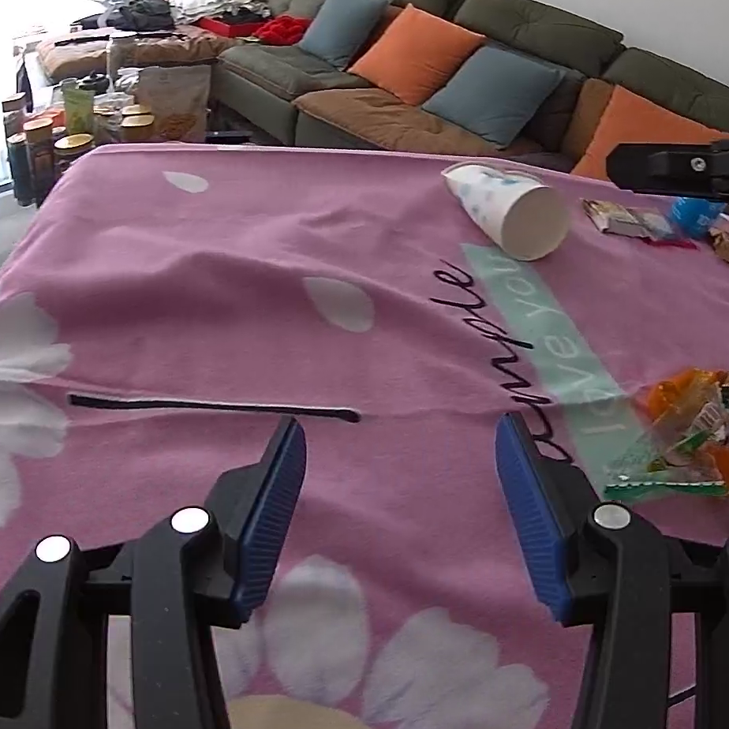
Q1. Swinging the camera left or right would put the paper cup farther from the centre of view. Which is it?
A. left
B. right
A1. A

Q2. Cropping away the half of the image with the paper cup, which half would be kept, right or left?
A. left
B. right
A2. A

